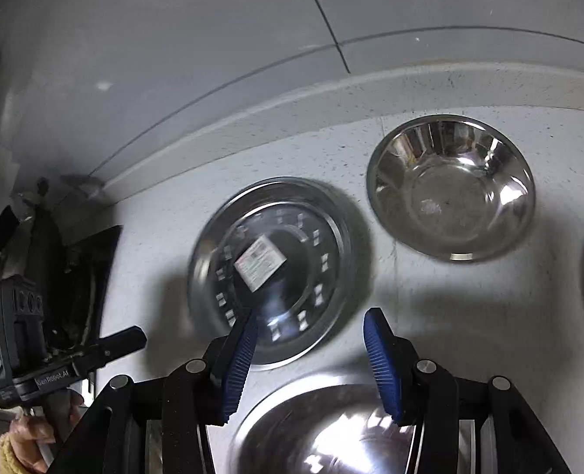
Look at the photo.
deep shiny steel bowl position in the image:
[452, 187]
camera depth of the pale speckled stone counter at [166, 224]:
34.5 centimetres
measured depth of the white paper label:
24.1 centimetres
